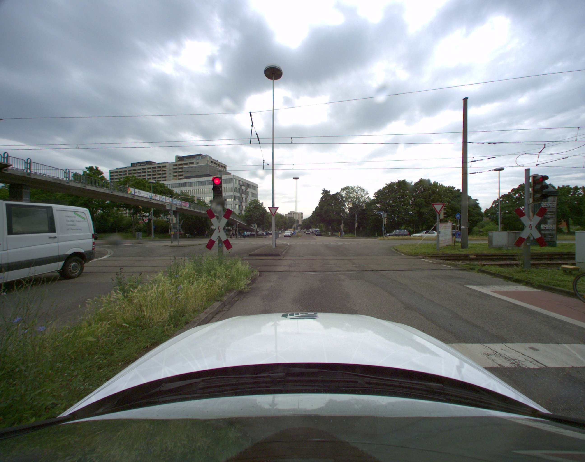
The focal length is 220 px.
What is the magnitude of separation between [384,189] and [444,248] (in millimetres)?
41259

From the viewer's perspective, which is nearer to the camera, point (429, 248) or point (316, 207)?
point (429, 248)

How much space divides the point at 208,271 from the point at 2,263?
344cm

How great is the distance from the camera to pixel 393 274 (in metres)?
7.46

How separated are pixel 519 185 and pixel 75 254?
251ft

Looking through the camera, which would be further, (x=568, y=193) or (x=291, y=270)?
(x=568, y=193)

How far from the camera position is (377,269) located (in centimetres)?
848

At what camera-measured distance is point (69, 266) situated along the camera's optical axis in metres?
6.92

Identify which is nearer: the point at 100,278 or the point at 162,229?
the point at 100,278

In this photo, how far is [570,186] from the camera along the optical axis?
54296 mm

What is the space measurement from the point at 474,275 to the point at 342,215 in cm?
5903

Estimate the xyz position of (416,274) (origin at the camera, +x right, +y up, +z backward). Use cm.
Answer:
(403, -149, -735)

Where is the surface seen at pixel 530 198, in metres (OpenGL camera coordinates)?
(19.34, 2.53, -18.10)

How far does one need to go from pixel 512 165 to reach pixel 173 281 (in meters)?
19.1

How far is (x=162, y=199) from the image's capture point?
106 ft

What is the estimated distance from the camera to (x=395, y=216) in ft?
196

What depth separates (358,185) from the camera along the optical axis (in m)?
66.3

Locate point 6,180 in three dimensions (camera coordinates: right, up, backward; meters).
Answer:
(-21.93, 3.66, -16.56)

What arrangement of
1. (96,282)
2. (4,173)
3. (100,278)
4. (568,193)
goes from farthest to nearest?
(568,193)
(4,173)
(100,278)
(96,282)

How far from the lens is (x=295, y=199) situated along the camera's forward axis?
174 feet

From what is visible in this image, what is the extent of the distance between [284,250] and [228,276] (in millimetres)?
10827

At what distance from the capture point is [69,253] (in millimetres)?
6950

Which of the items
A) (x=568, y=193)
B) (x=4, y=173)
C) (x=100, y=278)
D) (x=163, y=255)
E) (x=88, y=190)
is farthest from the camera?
(x=568, y=193)
